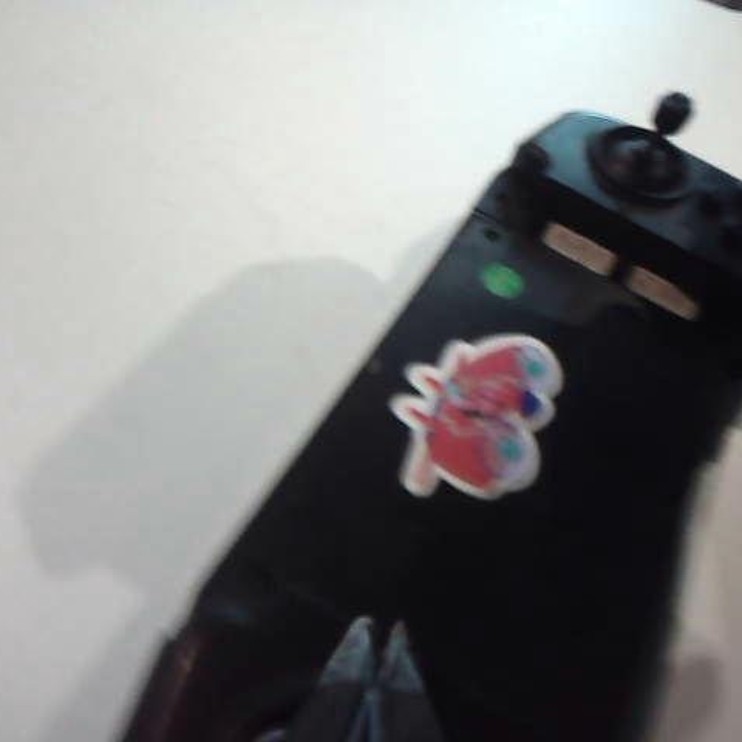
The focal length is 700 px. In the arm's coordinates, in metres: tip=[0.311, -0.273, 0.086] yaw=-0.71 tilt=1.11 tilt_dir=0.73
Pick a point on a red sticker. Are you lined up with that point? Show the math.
Red sticker: at (479, 415)
Where the gripper would land if it went straight down: (321, 711)
Offset right in the picture ~ 0.023 m
Offset up in the picture ~ 0.056 m
Picture right, in the arm's axes = (cos(yaw), sin(yaw)) = (cos(-0.71), sin(-0.71)) = (0.758, -0.652)
Picture up, in the arm's axes = (-sin(yaw), cos(yaw)) = (0.652, 0.758)
Move = offset right * picture right + offset up * picture up = 0.023 * (0.758, -0.652) + 0.056 * (0.652, 0.758) = (0.054, 0.027) m
New position = tip + move = (0.311, -0.273) + (0.054, 0.027) = (0.365, -0.246) m
Distance to move = sqrt(0.054**2 + 0.027**2) = 0.060 m
Lined up (within 0.02 m)? 0.060 >= 0.02, so no
